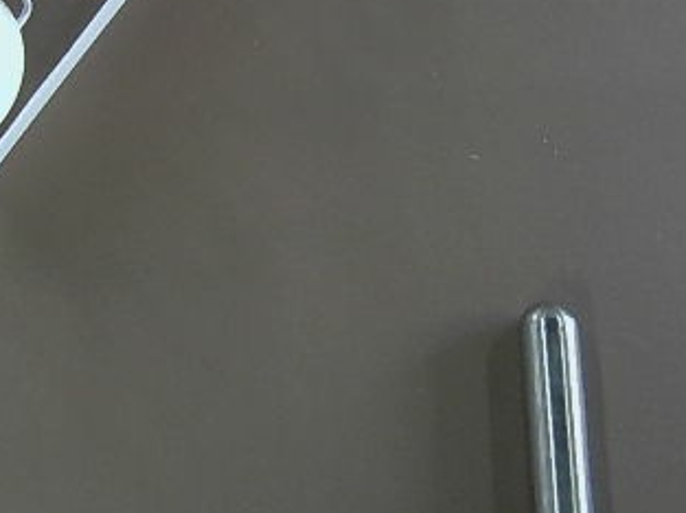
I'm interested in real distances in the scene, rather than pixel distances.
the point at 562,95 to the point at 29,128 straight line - 23.6 centimeters
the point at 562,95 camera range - 45.4 centimeters
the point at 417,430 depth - 43.3 centimeters
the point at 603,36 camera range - 45.8 centimeters
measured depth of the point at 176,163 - 44.0 centimeters
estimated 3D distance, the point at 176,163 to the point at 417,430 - 15.3 centimeters
